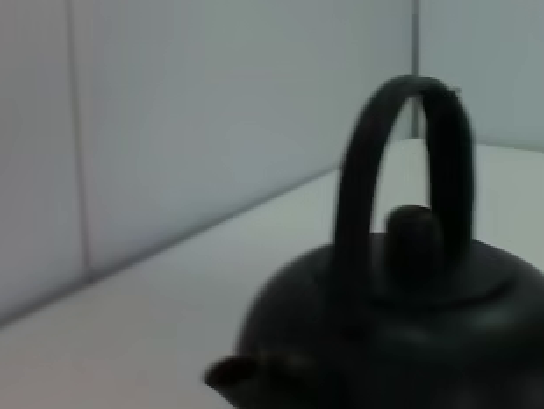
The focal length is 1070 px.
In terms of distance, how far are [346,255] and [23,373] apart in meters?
0.225

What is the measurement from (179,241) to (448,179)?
0.313m

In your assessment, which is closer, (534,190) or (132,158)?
(132,158)

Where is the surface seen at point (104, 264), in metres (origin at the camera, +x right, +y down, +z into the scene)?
(-0.101, 0.036, 0.653)

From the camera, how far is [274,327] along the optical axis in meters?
0.388

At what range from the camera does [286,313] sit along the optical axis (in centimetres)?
38.9

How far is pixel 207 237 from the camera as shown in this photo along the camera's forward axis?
0.710 meters

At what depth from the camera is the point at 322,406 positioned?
35.2 centimetres

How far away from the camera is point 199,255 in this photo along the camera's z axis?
0.681 m

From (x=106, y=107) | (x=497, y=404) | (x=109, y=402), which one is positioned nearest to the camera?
(x=497, y=404)

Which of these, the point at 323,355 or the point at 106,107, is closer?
the point at 323,355

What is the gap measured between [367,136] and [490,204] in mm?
418

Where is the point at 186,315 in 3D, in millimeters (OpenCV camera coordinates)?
(-46, 60, 588)

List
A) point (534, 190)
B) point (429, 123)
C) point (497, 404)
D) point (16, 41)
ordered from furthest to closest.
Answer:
point (534, 190), point (16, 41), point (429, 123), point (497, 404)

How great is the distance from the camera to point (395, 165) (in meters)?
0.875

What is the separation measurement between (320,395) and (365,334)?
2.7 centimetres

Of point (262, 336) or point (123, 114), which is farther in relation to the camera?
point (123, 114)

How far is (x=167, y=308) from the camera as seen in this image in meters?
0.600

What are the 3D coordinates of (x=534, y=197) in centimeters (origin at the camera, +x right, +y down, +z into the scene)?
(19.1, -0.5, 77.6)

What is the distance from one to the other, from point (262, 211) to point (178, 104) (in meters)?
0.117

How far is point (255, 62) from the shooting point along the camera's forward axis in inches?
29.43

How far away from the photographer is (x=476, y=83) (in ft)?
3.025

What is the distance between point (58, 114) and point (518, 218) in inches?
12.71
